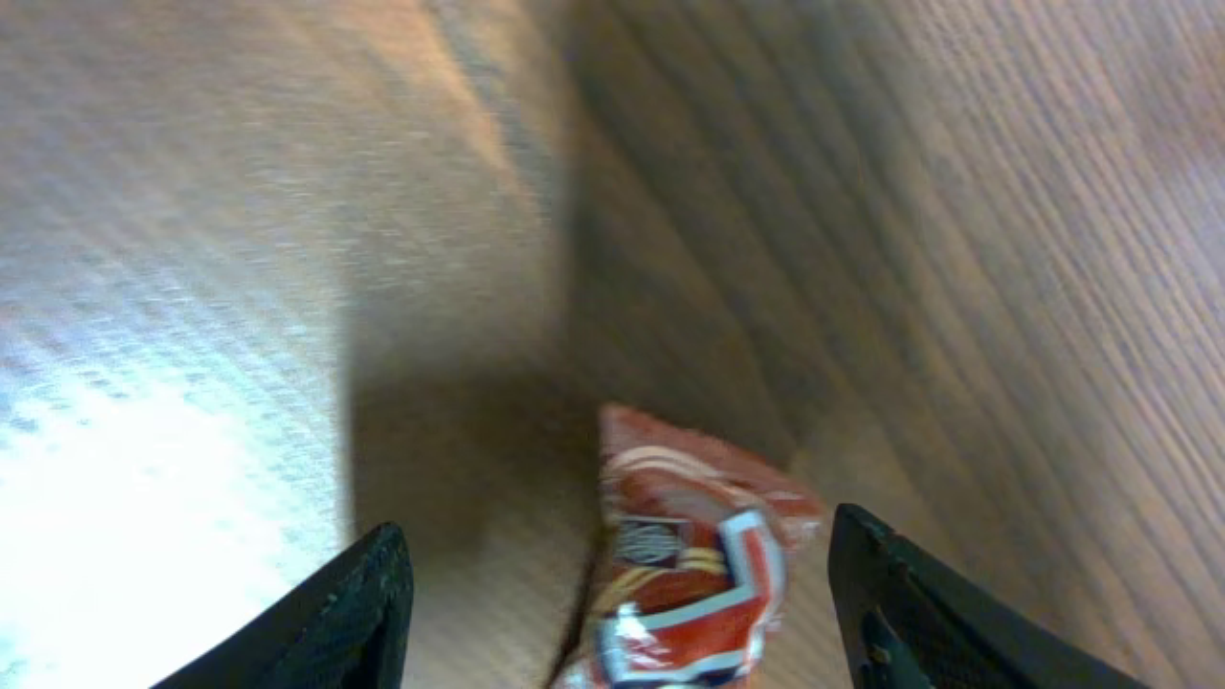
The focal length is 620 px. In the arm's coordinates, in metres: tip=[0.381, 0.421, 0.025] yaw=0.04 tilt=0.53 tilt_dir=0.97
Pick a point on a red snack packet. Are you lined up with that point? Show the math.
Red snack packet: pixel (693, 555)
Going straight down, the gripper lands at: (557, 517)
Offset right in the image ≈ 0.017 m
Offset up in the image ≈ -0.002 m
Image right, in the arm's axes = (cos(yaw), sin(yaw)) = (cos(0.04), sin(0.04)) = (0.999, 0.040)
Image up, in the arm's axes = (-sin(yaw), cos(yaw)) = (-0.040, 0.999)
Move = offset right × image right + offset up × image up = 0.017 × (0.999, 0.040) + (-0.002) × (-0.040, 0.999) = (0.017, -0.001) m
Goal = tip + move = (0.381, 0.421) + (0.017, -0.001) = (0.398, 0.420) m
Distance to move = √(0.017² + (-0.001)²) = 0.017 m
Lined up (within 0.02 m)? 0.017 < 0.02, so yes
